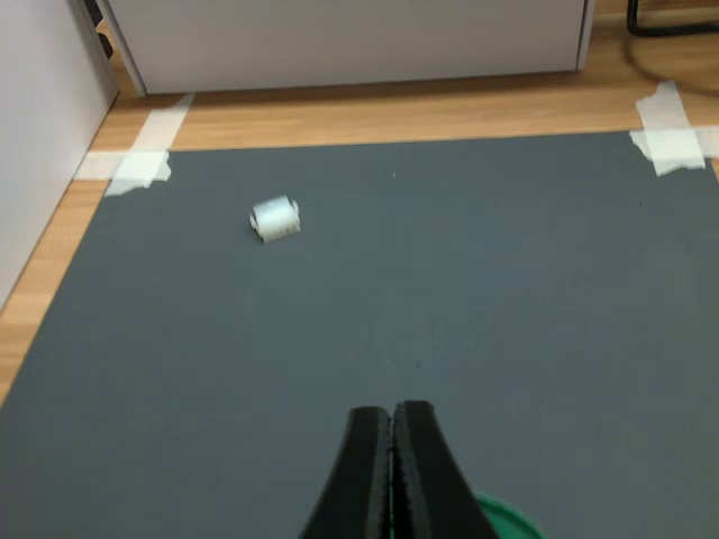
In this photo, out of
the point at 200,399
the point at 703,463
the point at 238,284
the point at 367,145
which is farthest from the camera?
the point at 367,145

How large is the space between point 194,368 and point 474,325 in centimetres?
15.2

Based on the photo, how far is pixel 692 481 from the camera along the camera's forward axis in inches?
11.69

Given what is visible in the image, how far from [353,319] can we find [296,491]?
0.100m

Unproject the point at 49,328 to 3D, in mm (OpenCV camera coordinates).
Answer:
(-181, 34, 403)

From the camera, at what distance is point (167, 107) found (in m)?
0.543

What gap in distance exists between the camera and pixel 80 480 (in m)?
0.335

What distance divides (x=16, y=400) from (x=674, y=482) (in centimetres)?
33.0

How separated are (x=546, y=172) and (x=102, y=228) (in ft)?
0.958

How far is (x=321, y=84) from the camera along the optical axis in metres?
0.535

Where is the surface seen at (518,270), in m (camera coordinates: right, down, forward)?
(0.090, 0.000, 0.386)

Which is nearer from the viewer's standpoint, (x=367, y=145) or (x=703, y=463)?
(x=703, y=463)

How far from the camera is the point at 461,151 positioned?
0.461m

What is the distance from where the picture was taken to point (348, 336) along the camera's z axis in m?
0.370

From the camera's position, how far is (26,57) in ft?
1.466

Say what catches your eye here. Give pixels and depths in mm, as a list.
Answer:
- lid (507, 521): 292 mm

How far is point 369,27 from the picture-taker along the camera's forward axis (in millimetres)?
494

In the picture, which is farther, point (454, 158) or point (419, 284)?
point (454, 158)
